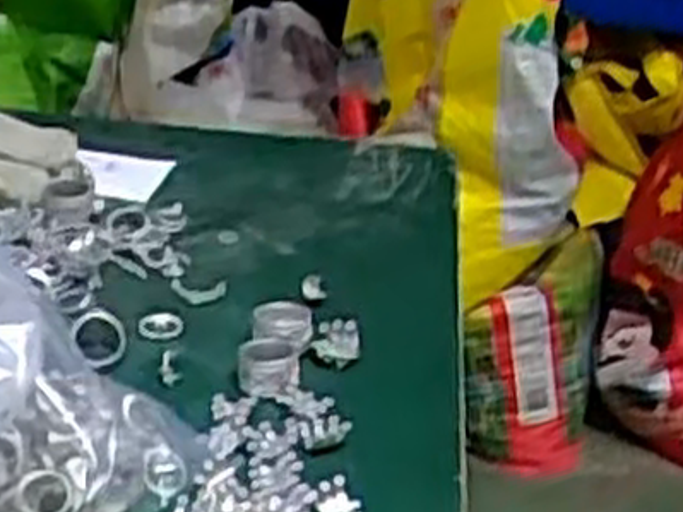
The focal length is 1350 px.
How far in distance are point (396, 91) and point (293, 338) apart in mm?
1078

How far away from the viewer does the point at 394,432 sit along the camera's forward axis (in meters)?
0.590

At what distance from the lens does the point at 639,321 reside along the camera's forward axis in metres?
1.793

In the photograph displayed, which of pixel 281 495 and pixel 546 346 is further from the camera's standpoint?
pixel 546 346

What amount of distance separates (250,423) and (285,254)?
0.559 feet

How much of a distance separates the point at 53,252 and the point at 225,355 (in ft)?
0.384

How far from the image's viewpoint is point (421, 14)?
164.2 cm

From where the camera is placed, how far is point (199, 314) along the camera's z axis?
66.9cm

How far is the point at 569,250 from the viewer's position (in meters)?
1.798

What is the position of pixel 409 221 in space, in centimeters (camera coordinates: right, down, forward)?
(3.9, -2.0, 78.4)

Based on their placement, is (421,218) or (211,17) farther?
(211,17)

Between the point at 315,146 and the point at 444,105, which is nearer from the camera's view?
the point at 315,146

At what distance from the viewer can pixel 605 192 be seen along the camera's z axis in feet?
6.174

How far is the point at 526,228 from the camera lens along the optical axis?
5.555ft

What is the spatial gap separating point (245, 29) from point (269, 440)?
4.258 ft

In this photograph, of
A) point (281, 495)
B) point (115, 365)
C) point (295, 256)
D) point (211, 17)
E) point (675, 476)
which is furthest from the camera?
point (675, 476)

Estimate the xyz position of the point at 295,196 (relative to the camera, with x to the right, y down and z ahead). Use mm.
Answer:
(-27, -35, 796)

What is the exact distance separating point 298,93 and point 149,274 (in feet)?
3.958

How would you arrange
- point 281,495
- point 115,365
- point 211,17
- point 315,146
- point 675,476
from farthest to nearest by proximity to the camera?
point 675,476, point 211,17, point 315,146, point 115,365, point 281,495

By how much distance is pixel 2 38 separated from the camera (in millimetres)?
1733

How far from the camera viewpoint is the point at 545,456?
183.5 cm

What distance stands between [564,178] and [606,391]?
333 mm

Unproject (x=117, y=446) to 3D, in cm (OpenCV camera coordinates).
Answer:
(-9.0, 7.6, 54.0)
